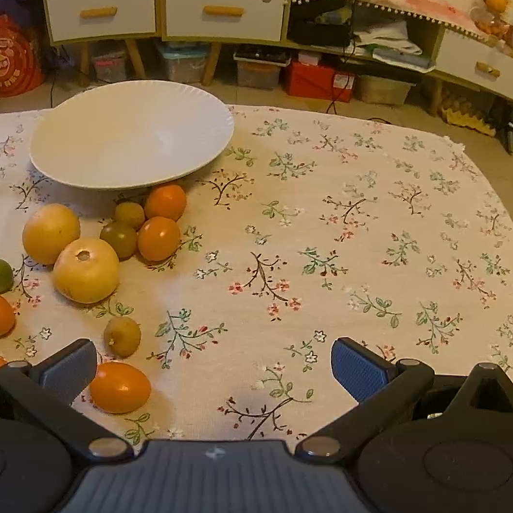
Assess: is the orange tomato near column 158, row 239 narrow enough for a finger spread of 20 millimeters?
No
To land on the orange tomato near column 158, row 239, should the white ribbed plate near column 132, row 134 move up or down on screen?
down
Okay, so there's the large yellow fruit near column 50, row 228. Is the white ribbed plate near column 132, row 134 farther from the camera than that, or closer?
farther
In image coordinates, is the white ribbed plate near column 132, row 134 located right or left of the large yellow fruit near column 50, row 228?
right
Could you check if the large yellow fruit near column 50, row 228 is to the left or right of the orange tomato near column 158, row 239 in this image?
left
